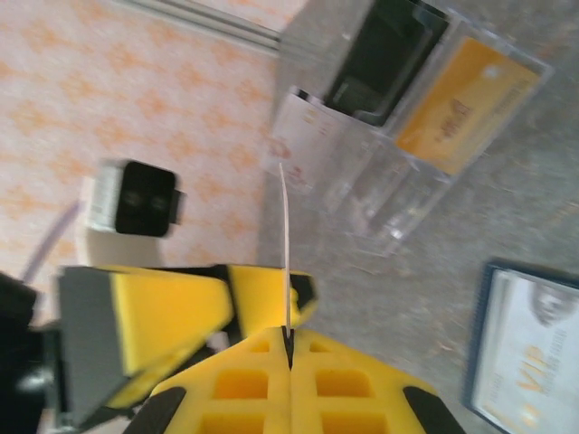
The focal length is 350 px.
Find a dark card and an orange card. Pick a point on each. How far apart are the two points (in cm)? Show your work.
Dark card: at (384, 54), depth: about 25.3 cm
Orange card: at (461, 108), depth: about 24.7 cm
Gap in the image plane: about 6.6 cm
Depth gap = 25.3 - 24.7 = 0.6 cm
Straight-line distance = sqrt(gap in the image plane^2 + depth gap^2) = sqrt(6.6^2 + 0.6^2) = 6.6 cm
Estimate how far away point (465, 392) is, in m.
0.247
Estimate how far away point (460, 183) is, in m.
0.274
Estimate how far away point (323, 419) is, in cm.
5.4
